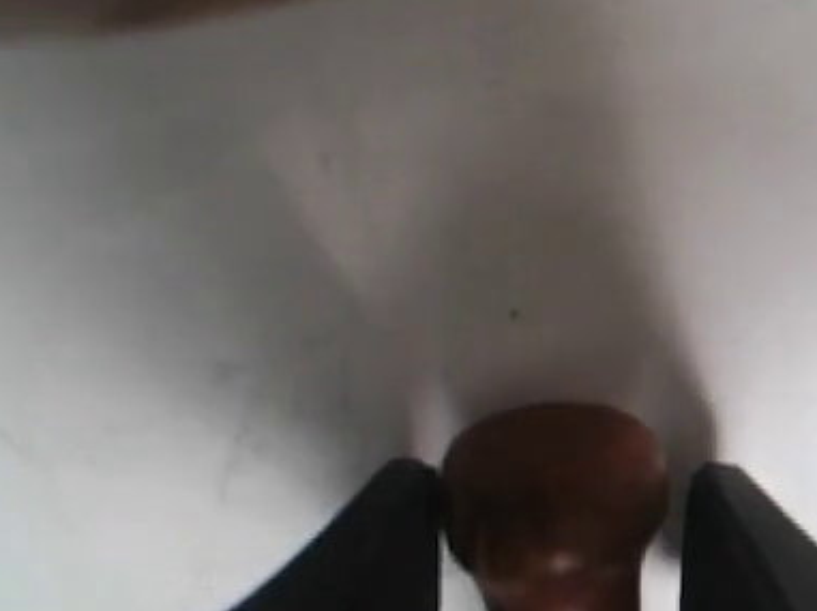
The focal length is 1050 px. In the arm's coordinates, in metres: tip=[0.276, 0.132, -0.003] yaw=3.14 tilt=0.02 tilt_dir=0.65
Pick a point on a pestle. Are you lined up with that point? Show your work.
Pestle: at (562, 485)
Spot straight below the gripper: (554, 578)
Gap right in the image ≈ 0.000 m
Gap up in the image ≈ 0.015 m
Image right, in the arm's axes = (cos(yaw), sin(yaw)) = (cos(3.14), sin(3.14)) = (-1.000, 0.002)
Image up, in the arm's axes = (-sin(yaw), cos(yaw)) = (-0.002, -1.000)
Move = gap right * image right + gap up * image up = 0.000 * (-1.000, 0.002) + 0.015 * (-0.002, -1.000) = (0.000, -0.015) m
Target = tip + move = (0.276, 0.132) + (0.000, -0.015) = (0.276, 0.117) m
Distance to move = sqrt(0.000^2 + (-0.015)^2) = 0.015 m
Lined up (within 0.02 m)? 0.015 < 0.02, so yes
